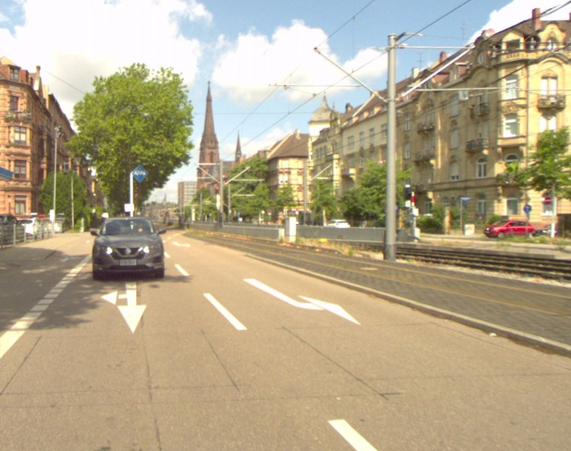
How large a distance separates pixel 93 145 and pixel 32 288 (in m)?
48.0

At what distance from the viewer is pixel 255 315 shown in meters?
8.42

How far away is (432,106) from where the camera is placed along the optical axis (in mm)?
66406

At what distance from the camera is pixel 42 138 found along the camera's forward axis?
52389 mm

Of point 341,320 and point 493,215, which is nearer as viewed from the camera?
point 341,320

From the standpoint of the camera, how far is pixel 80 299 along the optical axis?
936cm

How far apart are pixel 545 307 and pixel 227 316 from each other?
5.15m

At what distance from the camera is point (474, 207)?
59277 millimetres

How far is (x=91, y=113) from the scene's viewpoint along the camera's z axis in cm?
5152

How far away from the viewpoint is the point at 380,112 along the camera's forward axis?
76.2 metres

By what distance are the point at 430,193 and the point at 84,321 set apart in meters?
60.6

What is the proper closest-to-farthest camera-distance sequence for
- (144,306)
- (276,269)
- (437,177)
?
(144,306) < (276,269) < (437,177)

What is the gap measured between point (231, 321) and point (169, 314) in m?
1.12

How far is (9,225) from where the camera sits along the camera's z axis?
71.8ft

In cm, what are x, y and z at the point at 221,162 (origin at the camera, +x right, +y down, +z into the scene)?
(-638, -589, 4682)

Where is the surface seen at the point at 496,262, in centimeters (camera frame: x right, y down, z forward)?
(716, 138, 2166)

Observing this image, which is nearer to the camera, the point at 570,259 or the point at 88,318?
the point at 88,318

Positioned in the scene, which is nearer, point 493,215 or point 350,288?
point 350,288

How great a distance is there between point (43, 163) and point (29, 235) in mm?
33025

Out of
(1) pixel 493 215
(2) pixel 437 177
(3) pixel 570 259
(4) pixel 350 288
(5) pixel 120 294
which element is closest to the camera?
(5) pixel 120 294

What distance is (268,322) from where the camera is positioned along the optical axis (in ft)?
25.8

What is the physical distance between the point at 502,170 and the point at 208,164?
28252 mm

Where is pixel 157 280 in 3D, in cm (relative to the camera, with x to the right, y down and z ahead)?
(-338, 145, 1253)
